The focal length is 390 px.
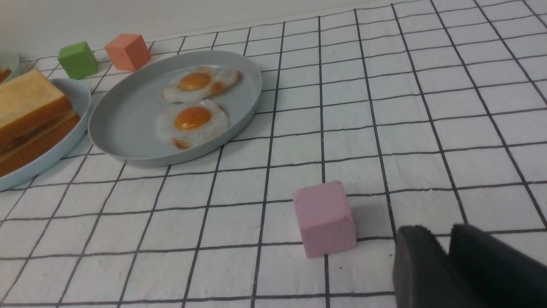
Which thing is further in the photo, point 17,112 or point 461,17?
point 461,17

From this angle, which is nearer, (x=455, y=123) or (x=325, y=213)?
(x=325, y=213)

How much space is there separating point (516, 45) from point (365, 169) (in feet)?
0.752

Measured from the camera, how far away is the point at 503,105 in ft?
1.115

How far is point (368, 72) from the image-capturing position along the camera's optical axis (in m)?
0.415

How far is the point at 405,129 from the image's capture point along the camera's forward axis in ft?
1.121

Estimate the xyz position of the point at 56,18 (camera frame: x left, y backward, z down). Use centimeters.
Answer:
(33.5, -57.9, -21.2)

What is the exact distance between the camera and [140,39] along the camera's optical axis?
1.674 feet

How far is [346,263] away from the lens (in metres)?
0.260

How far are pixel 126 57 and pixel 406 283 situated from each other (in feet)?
1.644

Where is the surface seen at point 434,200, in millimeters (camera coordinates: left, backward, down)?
(-111, -283, 29)

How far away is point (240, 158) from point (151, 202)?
0.282ft

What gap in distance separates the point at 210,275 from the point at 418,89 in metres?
0.258

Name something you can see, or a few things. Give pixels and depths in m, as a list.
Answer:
- grey plate [124, 128]: 0.418 m

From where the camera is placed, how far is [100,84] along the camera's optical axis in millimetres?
508

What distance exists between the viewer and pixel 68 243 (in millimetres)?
321

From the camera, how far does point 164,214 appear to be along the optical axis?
32.4cm

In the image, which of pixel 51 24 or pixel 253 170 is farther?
pixel 51 24
